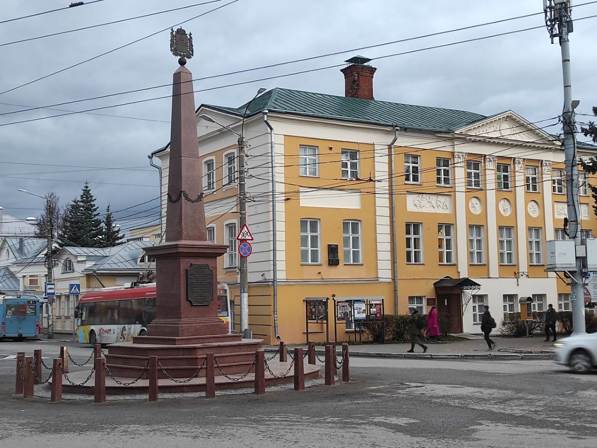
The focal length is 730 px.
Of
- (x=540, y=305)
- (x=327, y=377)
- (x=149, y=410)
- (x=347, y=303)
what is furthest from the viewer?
(x=540, y=305)

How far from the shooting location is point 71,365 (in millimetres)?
22690

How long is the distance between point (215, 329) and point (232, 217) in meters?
19.2

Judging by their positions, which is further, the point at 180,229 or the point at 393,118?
the point at 393,118

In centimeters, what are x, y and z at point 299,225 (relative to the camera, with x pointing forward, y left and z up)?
(3275, -4, -6)

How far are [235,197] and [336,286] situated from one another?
662 centimetres

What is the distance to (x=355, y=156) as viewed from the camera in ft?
114

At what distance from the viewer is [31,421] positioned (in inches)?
460

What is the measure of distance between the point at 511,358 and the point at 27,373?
15134 millimetres

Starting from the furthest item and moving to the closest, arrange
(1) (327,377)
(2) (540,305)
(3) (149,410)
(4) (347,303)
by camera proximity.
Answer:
(2) (540,305) > (4) (347,303) > (1) (327,377) > (3) (149,410)

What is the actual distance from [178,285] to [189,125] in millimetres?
3961

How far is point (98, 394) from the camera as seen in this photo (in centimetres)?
1376

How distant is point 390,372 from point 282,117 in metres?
16.5

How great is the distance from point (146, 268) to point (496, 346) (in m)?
26.3

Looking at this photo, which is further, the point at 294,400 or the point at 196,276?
the point at 196,276

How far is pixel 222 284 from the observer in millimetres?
31470

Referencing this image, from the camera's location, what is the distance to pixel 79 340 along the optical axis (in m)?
36.8

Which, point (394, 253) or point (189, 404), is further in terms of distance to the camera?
point (394, 253)

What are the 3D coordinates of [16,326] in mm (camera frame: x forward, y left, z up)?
(43443, 16861, -6132)

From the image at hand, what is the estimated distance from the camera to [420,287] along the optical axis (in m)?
36.0

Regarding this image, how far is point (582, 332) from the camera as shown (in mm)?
22919

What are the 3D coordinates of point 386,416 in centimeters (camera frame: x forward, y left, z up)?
(1127, -137, -299)

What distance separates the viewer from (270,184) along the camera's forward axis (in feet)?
106
